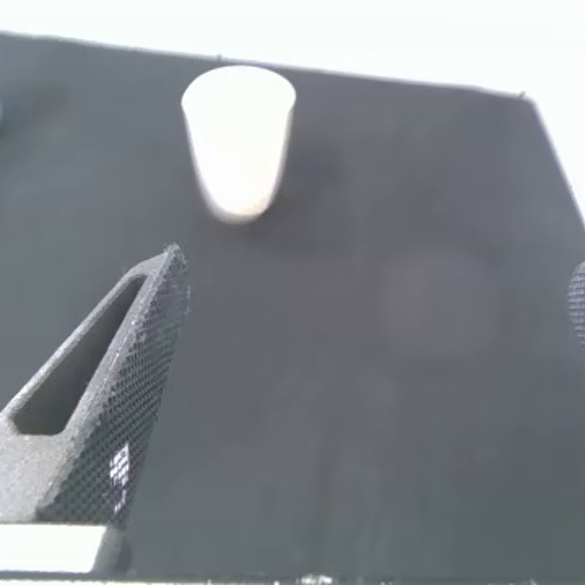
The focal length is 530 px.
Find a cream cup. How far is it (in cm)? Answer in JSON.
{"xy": [238, 138], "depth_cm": 38.9}
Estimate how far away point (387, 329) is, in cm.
40.0
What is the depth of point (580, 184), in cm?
56.6
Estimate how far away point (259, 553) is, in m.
0.288
